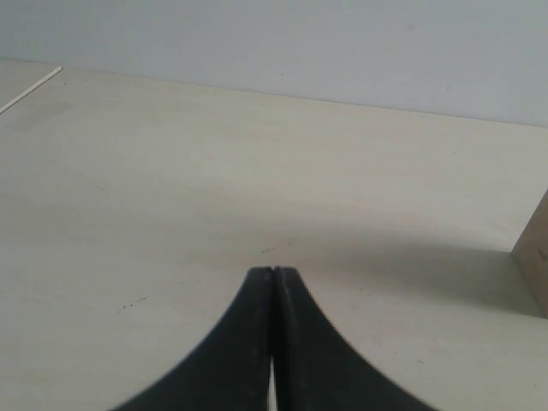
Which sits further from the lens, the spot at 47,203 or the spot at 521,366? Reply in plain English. The spot at 47,203 is further.
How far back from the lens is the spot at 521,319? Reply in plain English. Approximately 34.4cm.
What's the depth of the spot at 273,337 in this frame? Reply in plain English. Estimated at 9.8cm.
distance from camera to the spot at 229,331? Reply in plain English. Somewhere near 8.2cm.
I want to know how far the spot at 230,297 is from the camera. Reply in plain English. Its depth is about 33.2cm.
